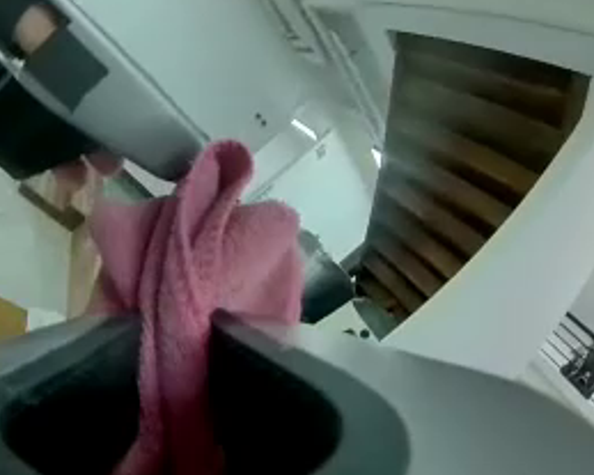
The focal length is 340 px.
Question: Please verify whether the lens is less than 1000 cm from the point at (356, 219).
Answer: yep

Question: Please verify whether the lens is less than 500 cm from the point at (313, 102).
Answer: yep

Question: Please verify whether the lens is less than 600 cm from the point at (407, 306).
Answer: yep

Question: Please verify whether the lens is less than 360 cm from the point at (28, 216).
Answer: yep

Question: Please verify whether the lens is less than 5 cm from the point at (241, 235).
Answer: nope

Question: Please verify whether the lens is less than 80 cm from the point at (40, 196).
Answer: nope

